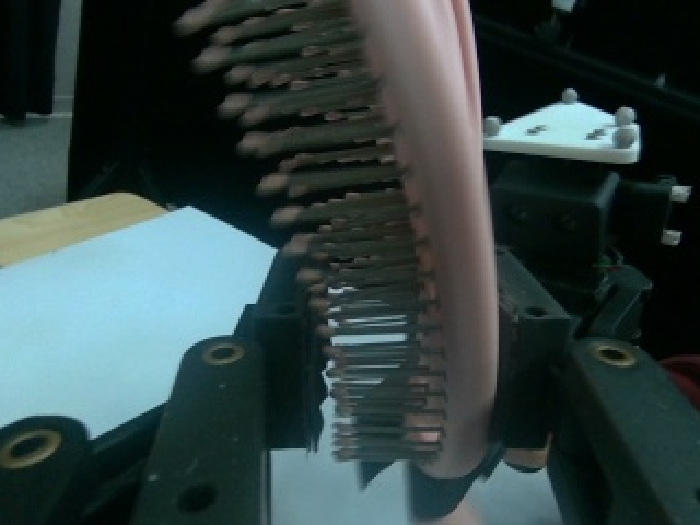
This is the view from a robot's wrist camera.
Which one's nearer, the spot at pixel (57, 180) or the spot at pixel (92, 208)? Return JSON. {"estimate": "spot at pixel (92, 208)"}
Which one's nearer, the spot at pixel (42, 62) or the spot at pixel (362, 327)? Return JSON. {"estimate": "spot at pixel (362, 327)"}
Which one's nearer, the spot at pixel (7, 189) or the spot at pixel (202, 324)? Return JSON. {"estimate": "spot at pixel (202, 324)"}
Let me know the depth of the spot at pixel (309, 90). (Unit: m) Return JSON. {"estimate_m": 0.069}
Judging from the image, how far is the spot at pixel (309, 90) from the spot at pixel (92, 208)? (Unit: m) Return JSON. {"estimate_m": 0.577}
